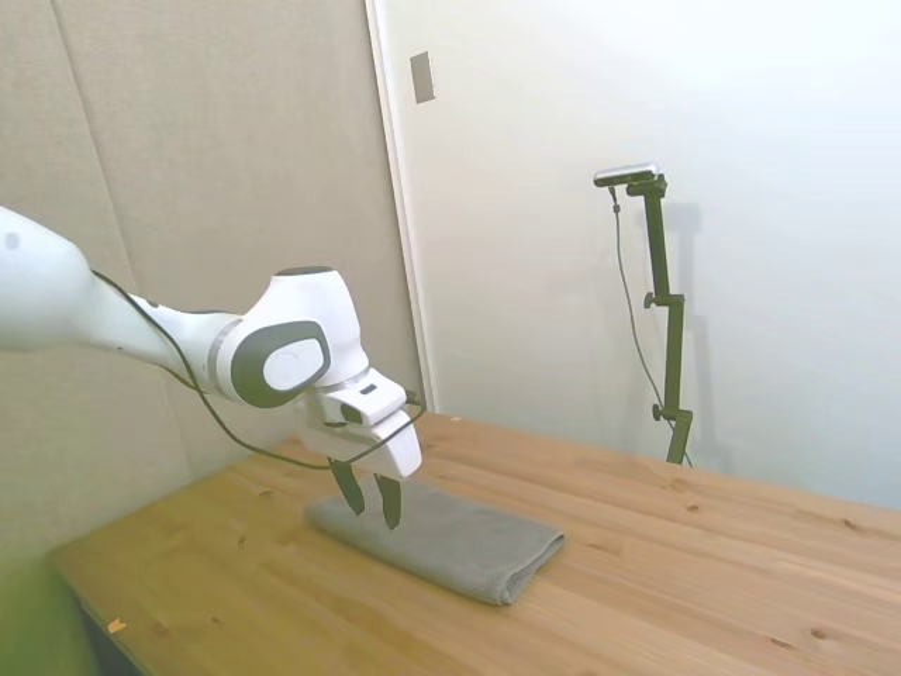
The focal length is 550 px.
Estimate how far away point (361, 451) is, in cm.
67.1
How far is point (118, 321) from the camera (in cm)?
54.7
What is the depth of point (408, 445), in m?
0.64
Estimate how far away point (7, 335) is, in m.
0.40
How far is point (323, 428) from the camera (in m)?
0.71
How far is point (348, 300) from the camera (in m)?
0.64
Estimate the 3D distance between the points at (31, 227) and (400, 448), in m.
0.40
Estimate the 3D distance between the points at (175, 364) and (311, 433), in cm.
19.9
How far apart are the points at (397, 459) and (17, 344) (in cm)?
36.5
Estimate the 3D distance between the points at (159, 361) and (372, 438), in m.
0.24
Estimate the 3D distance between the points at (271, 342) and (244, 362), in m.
0.03
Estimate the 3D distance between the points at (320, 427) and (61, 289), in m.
0.36
